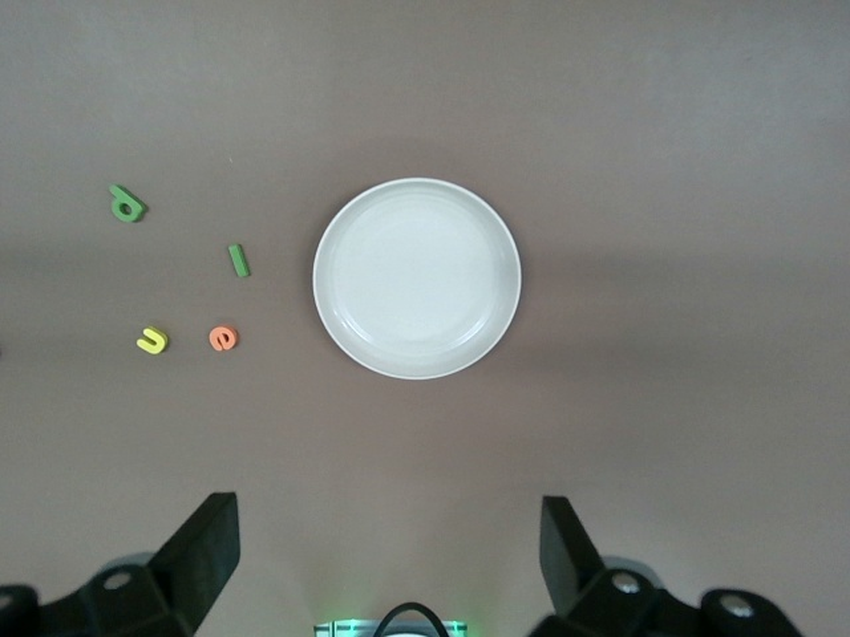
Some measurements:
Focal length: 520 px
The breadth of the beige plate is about two hundred millimetres.
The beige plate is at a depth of five hundred twelve millimetres.
